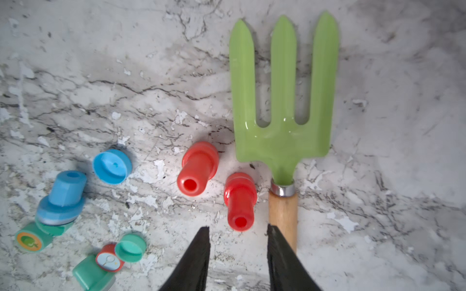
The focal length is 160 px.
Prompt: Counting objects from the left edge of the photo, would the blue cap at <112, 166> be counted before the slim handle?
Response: yes

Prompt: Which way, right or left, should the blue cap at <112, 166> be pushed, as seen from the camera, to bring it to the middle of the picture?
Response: right

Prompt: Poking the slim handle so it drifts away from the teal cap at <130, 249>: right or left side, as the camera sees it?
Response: left

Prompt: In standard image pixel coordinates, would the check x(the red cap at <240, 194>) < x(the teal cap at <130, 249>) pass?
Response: no

